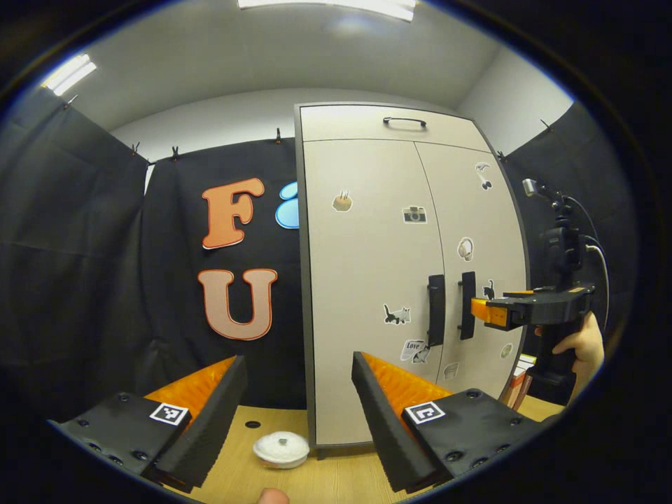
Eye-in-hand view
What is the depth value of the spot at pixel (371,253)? About 15.9 in from the camera.
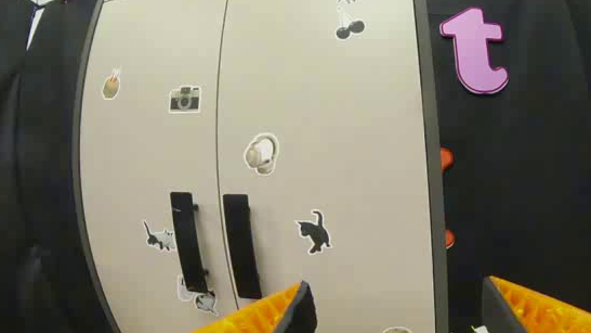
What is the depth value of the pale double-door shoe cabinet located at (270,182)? About 16.9 in from the camera.
